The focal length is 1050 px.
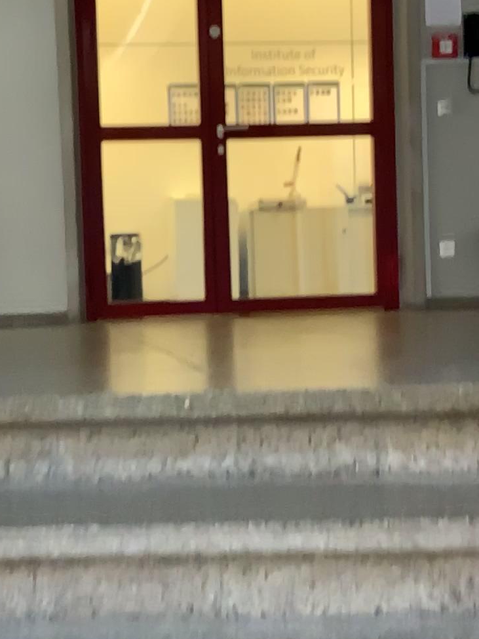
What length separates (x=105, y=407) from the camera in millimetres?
1991

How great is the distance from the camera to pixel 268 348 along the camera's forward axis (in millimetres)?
2523

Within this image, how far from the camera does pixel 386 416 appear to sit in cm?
204

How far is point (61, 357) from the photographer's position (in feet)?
8.89

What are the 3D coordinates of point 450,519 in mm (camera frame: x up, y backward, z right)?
(-335, -1794, 351)

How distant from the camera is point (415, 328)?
2570 millimetres

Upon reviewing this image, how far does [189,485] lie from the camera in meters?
1.95

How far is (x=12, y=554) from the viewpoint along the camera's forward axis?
173 centimetres

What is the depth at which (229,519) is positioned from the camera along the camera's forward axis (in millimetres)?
1804

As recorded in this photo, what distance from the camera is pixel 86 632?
1.61 meters
